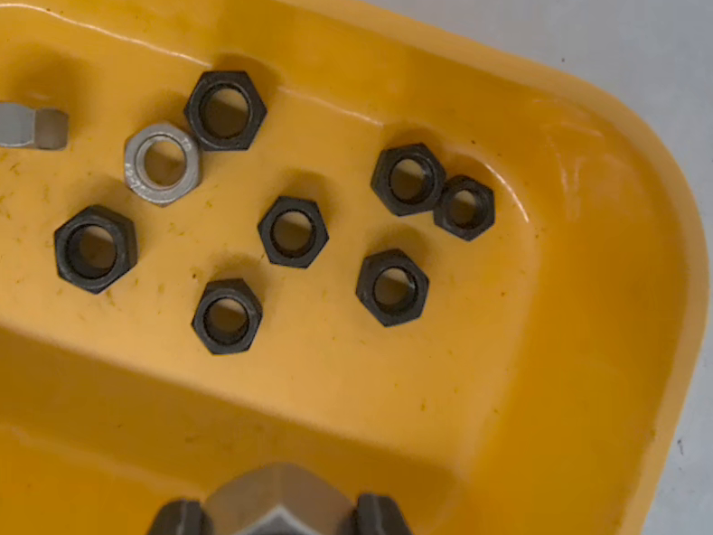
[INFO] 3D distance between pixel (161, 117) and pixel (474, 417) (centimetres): 14
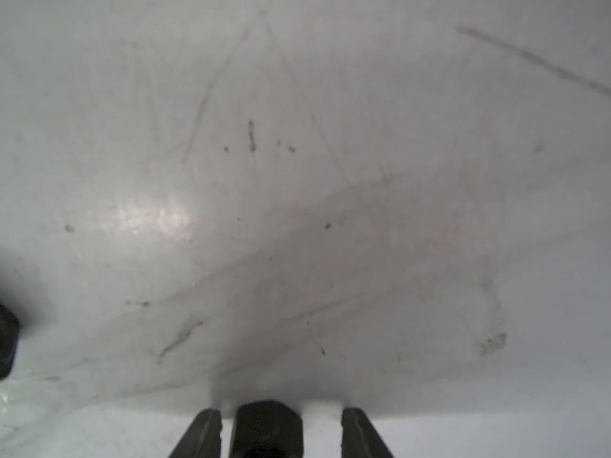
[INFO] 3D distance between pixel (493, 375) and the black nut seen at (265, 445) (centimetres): 7
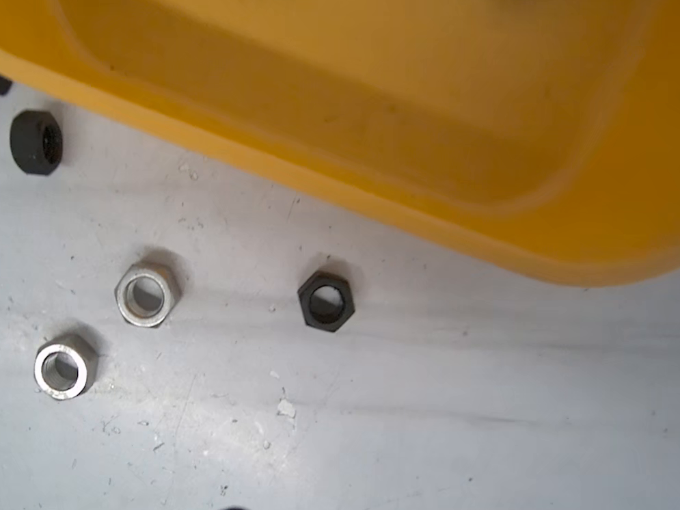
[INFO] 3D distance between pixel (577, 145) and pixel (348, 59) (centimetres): 9
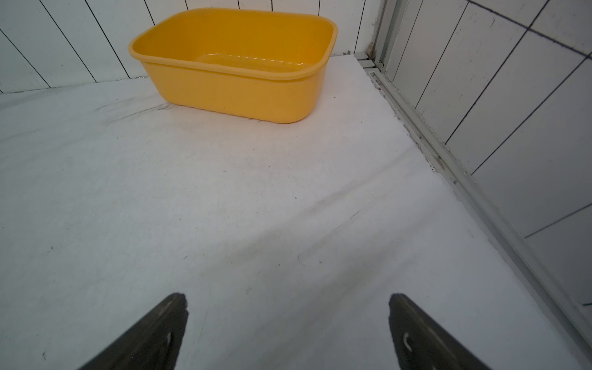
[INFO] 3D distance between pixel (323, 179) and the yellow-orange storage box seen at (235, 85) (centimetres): 13
